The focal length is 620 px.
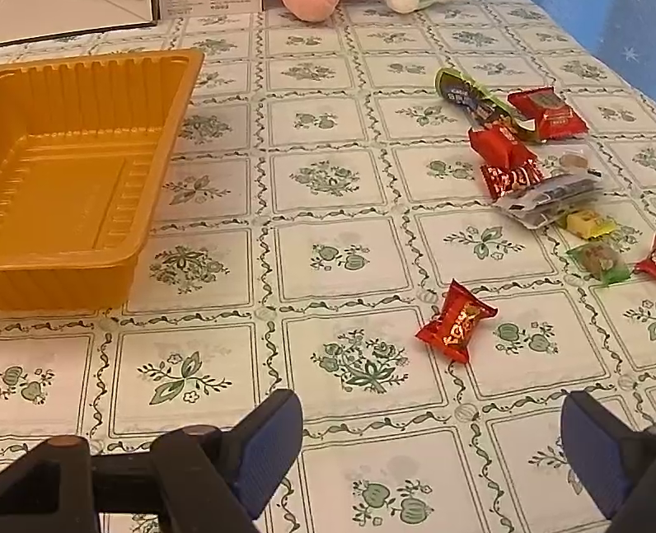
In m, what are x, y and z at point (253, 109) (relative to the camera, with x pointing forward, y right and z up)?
(0.551, -0.071, 0.142)

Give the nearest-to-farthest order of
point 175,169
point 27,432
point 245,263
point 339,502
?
point 339,502 → point 27,432 → point 245,263 → point 175,169

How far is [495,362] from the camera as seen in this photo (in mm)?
346

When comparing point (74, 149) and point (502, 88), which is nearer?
point (74, 149)

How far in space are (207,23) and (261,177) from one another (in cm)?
34.1

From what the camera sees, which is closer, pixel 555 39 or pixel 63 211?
pixel 63 211

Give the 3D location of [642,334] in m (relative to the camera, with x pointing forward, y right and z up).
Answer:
(0.356, 0.200, -0.045)

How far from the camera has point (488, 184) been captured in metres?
0.457

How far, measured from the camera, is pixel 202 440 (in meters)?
0.101

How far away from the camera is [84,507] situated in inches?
2.99

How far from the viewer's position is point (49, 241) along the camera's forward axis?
1.393ft

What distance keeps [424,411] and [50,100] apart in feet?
1.403

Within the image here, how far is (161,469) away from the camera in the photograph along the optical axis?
0.089 meters

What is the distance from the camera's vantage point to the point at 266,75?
1.970 ft

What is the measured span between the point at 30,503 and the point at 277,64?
0.589 metres

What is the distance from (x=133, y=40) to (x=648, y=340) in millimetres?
631

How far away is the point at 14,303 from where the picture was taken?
358mm

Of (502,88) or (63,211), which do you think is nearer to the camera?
(63,211)

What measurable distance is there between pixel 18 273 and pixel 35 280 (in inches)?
0.51

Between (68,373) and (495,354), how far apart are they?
25.4 centimetres

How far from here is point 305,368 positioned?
34.6cm

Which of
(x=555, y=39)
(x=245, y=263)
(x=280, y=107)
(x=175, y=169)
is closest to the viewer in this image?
(x=245, y=263)

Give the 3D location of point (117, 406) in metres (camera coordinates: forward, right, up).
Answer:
(0.326, -0.120, -0.077)
